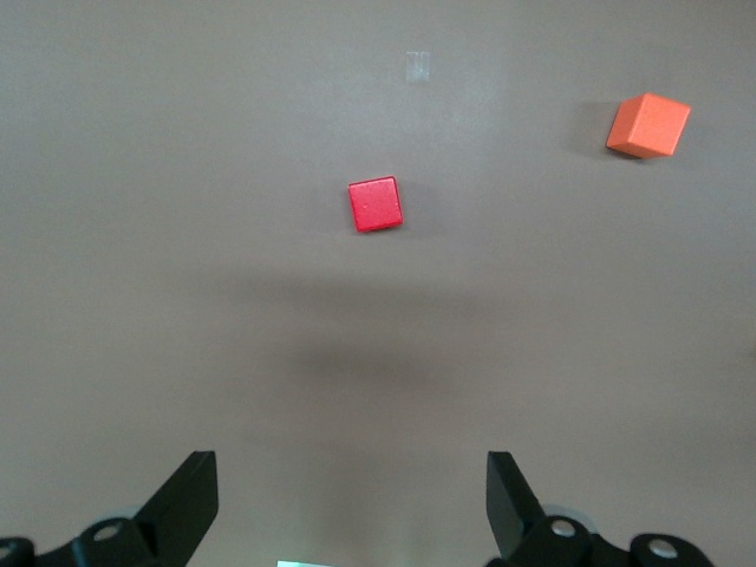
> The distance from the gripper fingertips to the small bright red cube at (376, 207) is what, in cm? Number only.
33.8
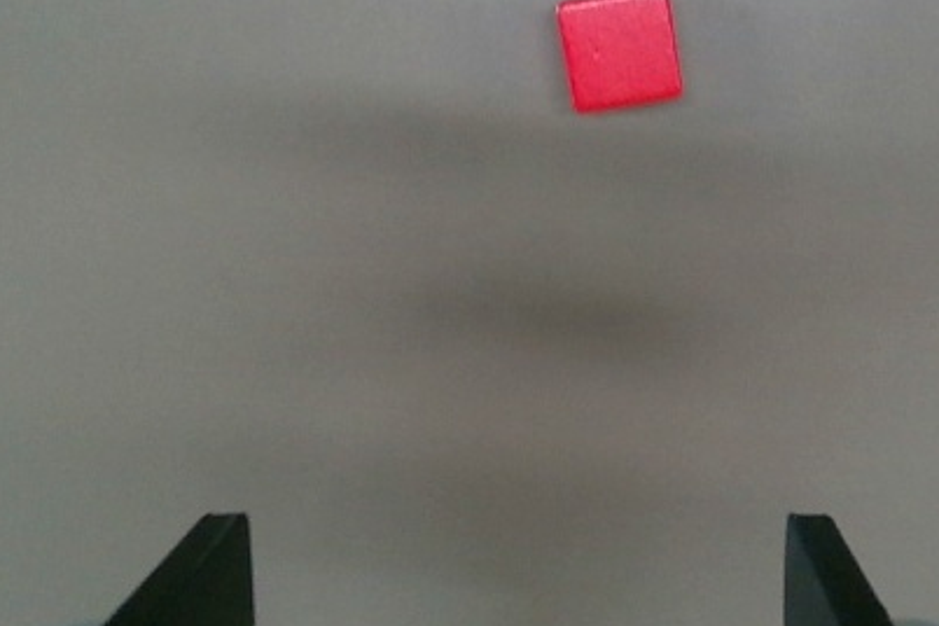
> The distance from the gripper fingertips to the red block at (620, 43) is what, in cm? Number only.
26.5
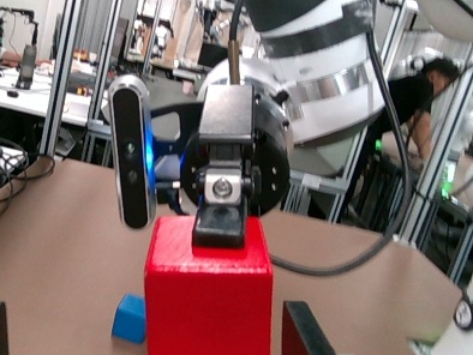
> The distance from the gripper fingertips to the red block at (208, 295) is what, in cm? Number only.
6.0
